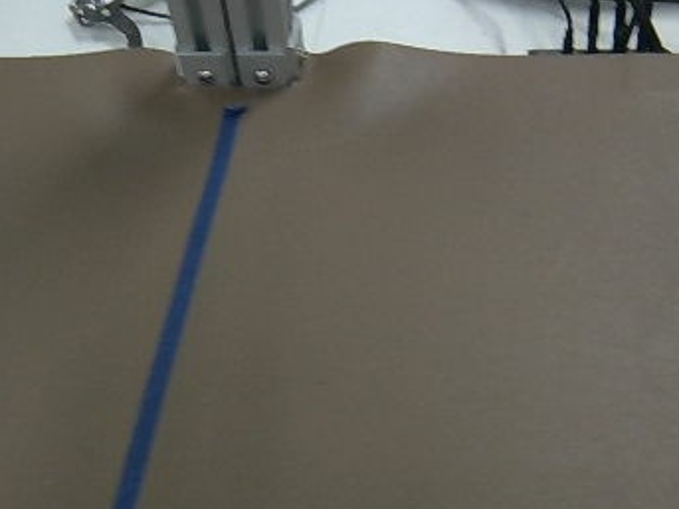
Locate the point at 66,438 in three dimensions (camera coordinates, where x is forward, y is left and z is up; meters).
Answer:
(0.400, 0.123, -0.083)

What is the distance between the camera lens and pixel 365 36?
2.402ft

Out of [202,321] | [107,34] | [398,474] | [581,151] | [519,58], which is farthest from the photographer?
[107,34]

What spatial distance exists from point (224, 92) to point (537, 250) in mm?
203

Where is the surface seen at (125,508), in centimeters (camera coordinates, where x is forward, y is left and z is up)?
(37.6, 9.0, -10.7)

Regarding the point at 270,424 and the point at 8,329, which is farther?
the point at 8,329

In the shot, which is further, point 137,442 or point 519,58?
point 519,58

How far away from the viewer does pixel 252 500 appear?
375 millimetres

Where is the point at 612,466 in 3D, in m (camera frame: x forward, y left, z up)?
(0.373, -0.109, -0.085)

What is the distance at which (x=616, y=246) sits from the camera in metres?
0.444

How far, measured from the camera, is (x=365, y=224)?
46.7 cm

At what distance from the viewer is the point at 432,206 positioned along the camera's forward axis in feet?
1.544

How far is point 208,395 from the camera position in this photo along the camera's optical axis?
16.11 inches

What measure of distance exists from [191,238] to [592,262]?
19.8 cm

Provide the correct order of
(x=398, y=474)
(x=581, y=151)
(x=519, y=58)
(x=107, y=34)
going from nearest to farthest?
(x=398, y=474), (x=581, y=151), (x=519, y=58), (x=107, y=34)

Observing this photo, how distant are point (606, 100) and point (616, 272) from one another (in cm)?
11.9

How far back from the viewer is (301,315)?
17.06 inches

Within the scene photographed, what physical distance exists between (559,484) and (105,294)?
0.763 feet

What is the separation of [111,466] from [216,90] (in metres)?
0.238

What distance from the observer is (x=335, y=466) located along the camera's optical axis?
381 mm

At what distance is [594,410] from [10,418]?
25.9 centimetres

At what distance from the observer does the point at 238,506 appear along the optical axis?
1.224ft

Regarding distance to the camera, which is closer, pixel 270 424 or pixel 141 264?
pixel 270 424
